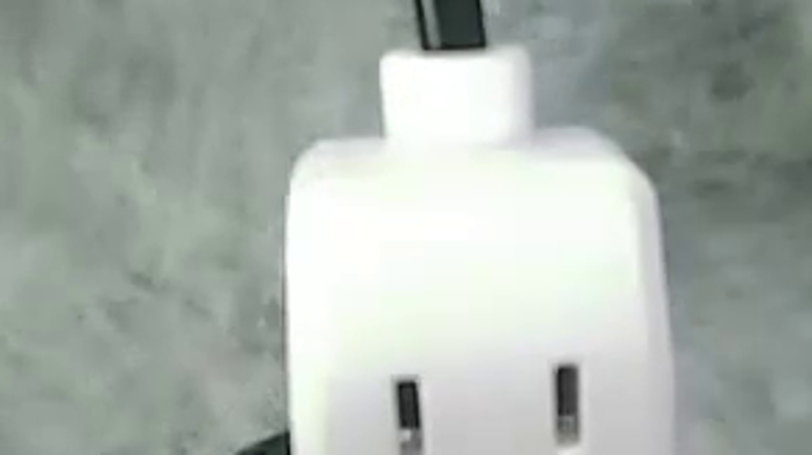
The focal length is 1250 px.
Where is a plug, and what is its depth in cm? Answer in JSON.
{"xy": [478, 355], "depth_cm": 10.6}
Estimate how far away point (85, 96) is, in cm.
17.0
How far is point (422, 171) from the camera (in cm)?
10.7
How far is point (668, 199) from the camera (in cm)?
17.0
